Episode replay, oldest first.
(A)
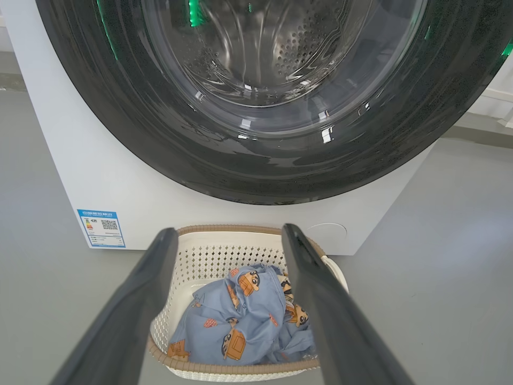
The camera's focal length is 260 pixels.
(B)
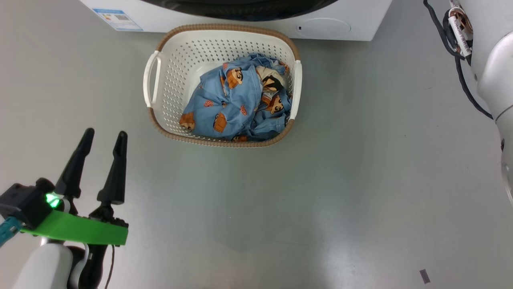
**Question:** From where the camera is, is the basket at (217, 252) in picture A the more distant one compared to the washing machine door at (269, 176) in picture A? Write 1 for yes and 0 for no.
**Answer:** 1

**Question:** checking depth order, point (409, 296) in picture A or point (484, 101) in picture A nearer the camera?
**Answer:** Point (409, 296) in picture A

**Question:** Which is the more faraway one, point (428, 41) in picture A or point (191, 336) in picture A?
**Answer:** Point (191, 336) in picture A

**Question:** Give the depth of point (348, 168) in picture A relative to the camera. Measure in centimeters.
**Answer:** About 37.2 centimetres

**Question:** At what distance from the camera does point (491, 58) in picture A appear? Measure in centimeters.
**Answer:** About 28.2 centimetres

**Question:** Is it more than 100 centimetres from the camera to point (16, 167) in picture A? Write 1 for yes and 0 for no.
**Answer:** 0

